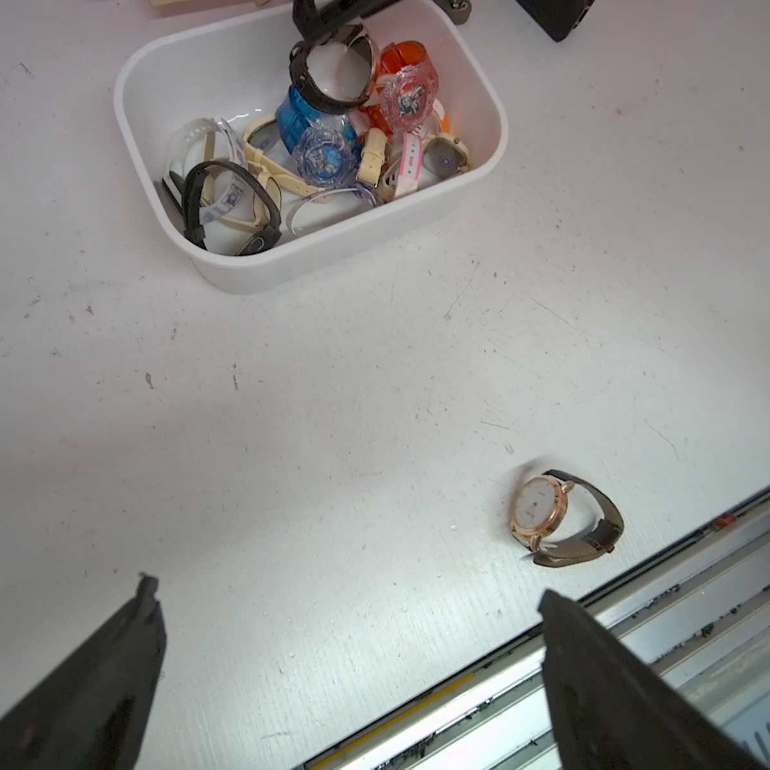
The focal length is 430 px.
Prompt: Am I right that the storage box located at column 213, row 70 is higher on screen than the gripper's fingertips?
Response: Yes.

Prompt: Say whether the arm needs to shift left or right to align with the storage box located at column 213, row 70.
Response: Should be left.

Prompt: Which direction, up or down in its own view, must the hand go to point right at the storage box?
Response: Move up in the image.

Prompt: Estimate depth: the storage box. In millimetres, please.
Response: 311 millimeters.

